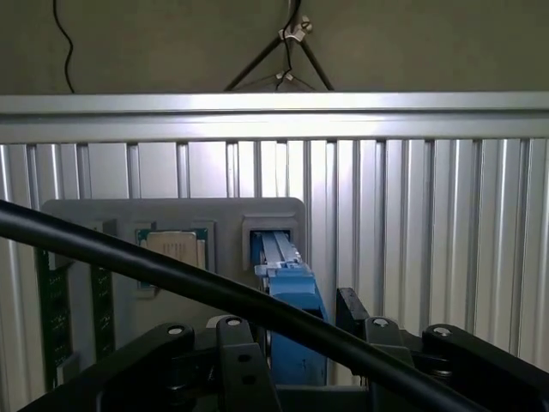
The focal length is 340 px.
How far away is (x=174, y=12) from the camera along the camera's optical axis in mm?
1053

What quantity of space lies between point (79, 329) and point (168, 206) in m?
0.12

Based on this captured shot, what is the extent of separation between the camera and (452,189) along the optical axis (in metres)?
0.28

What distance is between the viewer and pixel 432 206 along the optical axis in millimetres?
278

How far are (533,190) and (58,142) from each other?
39.0cm

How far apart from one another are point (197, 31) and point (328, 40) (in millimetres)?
417

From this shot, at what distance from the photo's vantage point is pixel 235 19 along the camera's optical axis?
3.472ft

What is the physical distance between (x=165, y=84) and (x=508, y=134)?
1008mm

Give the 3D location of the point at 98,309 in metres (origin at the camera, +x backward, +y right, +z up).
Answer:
(-0.245, -0.129, -0.073)

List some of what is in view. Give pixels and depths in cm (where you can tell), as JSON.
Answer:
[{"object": "black cable", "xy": [171, 275]}, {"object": "slatted table", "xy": [429, 222], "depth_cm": 27.9}, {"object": "circuit card", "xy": [51, 318], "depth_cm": 24.8}, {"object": "holder", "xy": [103, 213], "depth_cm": 25.7}, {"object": "CPU chip", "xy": [175, 249], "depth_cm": 25.0}, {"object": "disk", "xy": [288, 275]}]

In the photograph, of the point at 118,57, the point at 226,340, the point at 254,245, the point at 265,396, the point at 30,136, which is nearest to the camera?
the point at 265,396

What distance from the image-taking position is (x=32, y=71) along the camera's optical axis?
1049 millimetres

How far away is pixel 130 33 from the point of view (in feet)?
3.45

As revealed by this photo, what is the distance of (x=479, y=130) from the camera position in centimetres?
27.5

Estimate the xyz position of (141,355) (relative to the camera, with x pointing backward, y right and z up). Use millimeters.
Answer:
(-88, -35, -39)

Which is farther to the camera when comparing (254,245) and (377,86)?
(377,86)

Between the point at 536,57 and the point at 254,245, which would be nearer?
the point at 254,245

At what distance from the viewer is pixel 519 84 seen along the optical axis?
3.660ft
